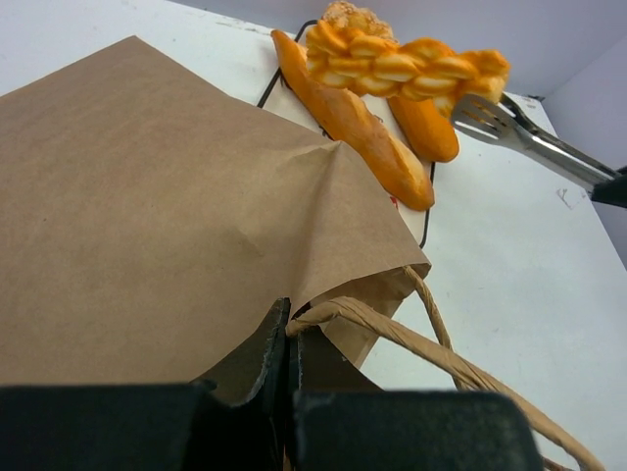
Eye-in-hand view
Input: How far off is the spot at pixel (304, 327) from whoever took this picture? Round it.
Output: 11cm.
Input: Need depth of the spot at pixel (0, 302) from the camera. Round it.
Output: 22cm.
Input: Can you measure the spot at pixel (611, 240) to the spot at pixel (1, 314)? Round it.
Output: 92cm.
Input: Distance from camera: which is greater, the spot at pixel (492, 272) or the spot at pixel (528, 109)?
Output: The spot at pixel (528, 109).
Input: How far does the spot at pixel (1, 314) lie from the point of view of this shot? Round it.
Output: 22cm.
Input: What's the depth to the spot at pixel (238, 15)? Round it.
Output: 57cm.
Input: What distance separates the spot at pixel (611, 240) from the camera? Round it.
Output: 74cm.
Input: If you stretched a string from the spot at pixel (492, 272) straight to the spot at pixel (238, 15), how long would it be? Round it.
Output: 54cm.
